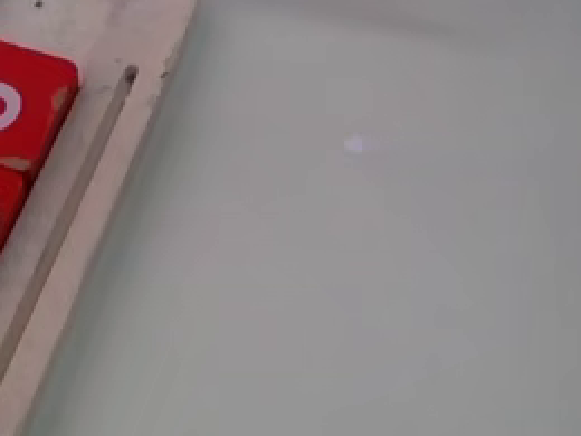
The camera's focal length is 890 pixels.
Of pixel <21, 399> and pixel <224, 130>, the one farther from the camera is pixel <224, 130>.
The camera sees pixel <25, 327> at a depth of 17 centimetres.
Pixel <427, 133> is at a depth of 22 centimetres.
The range from the camera to pixel <305, 280> is 19 centimetres.
Of the pair pixel <217, 410> and pixel <164, 27>, the one farther out is pixel <164, 27>.
The segment joining pixel <224, 130> and pixel <164, 27> has a length of 3 centimetres.
A string stretched from pixel <21, 399> to pixel <427, 133> would measure 11 centimetres.
